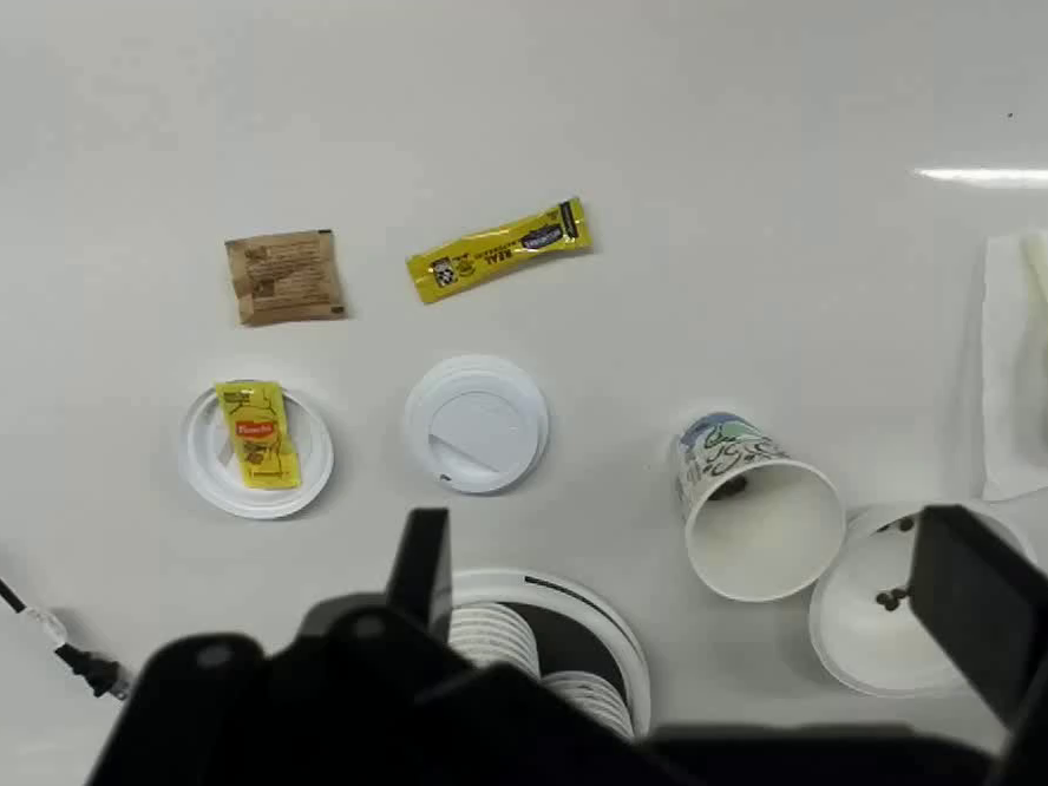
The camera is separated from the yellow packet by five hundred thirty-eight millimetres.
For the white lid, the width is ninety millimetres.
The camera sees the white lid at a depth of five hundred thirty-seven millimetres.
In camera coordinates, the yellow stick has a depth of five hundred fifteen millimetres.
